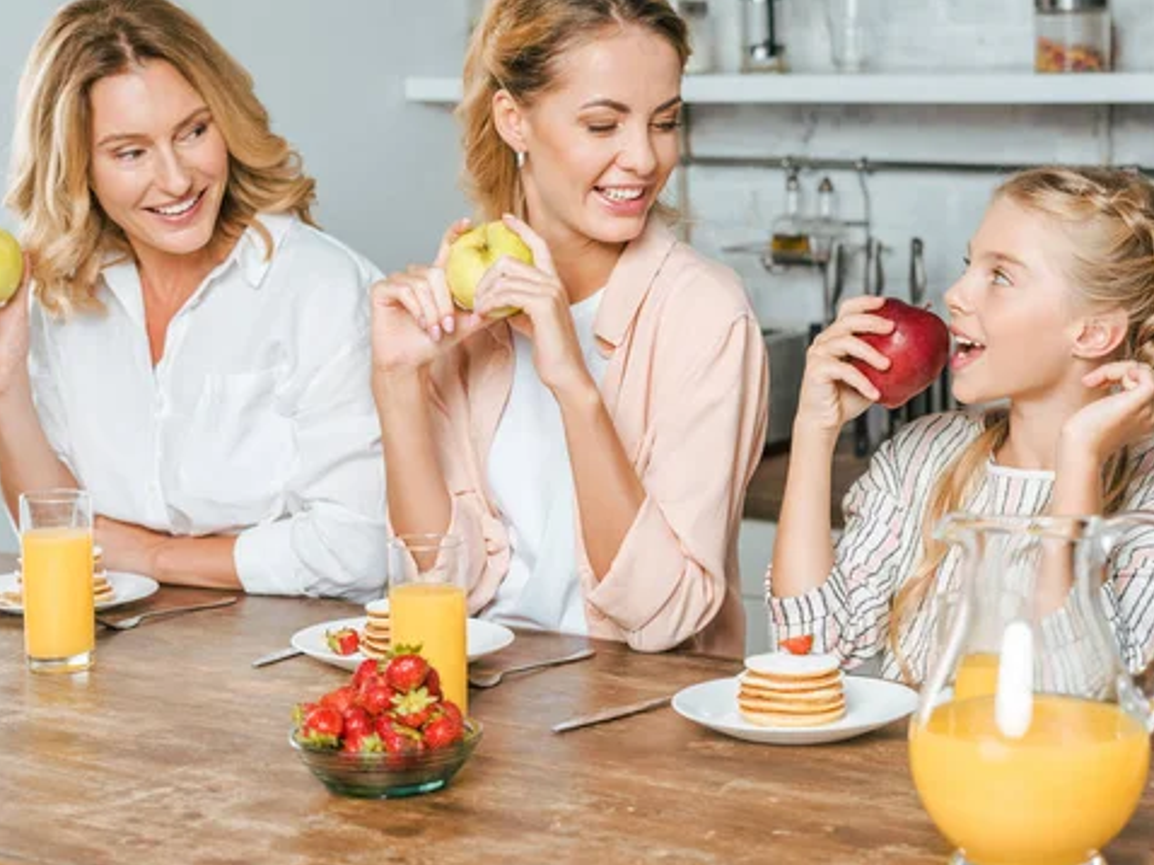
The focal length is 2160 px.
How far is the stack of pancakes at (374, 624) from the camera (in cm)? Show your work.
Endpoints: (376, 599), (376, 658)
True span: about 5.8 cm
Apparent span = 658 - 599 = 59 px
Depth = focal length * true span / apparent span = 2160 * 5.8 / 59 = 212.3 cm
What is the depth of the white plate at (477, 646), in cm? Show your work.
Endpoints: (290, 643), (513, 643)
True span: about 23.2 cm
Apparent span = 513 - 290 = 223 px
Depth = focal length * true span / apparent span = 2160 * 23.2 / 223 = 224.7 cm
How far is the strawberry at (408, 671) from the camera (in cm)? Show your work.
Endpoints: (384, 673), (432, 673)
True span: about 3.9 cm
Apparent span = 432 - 384 = 48 px
Depth = focal length * true span / apparent span = 2160 * 3.9 / 48 = 175.5 cm
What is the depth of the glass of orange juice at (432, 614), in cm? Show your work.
Endpoints: (445, 534), (445, 701)
True span: about 15.3 cm
Apparent span = 701 - 534 = 167 px
Depth = focal length * true span / apparent span = 2160 * 15.3 / 167 = 197.9 cm
